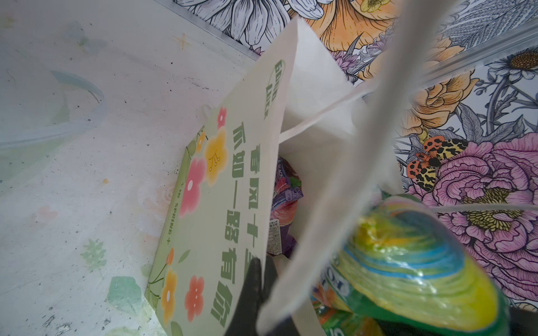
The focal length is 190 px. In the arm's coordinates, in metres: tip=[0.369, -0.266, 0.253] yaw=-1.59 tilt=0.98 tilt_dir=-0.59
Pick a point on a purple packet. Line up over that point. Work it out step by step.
Purple packet: at (286, 203)
Where the gripper would land: (225, 261)
Offset right in the picture: about 0.102 m
Offset up in the picture: about 0.044 m
Picture right, in the arm's axes = (cos(yaw), sin(yaw)) = (cos(-1.59), sin(-1.59)) = (-0.019, -1.000)
Picture up, in the arm's axes = (-sin(yaw), cos(yaw)) = (1.000, -0.019)
Move = offset right * picture right + offset up * picture up = 0.102 * (-0.019, -1.000) + 0.044 * (1.000, -0.019) = (0.042, -0.103) m
Target = tip + move = (0.369, -0.266) + (0.042, -0.103) = (0.411, -0.369) m
Distance to move = sqrt(0.042^2 + (-0.103)^2) = 0.111 m
Lined up before moving (within 0.02 m)? 0.111 >= 0.02, so no
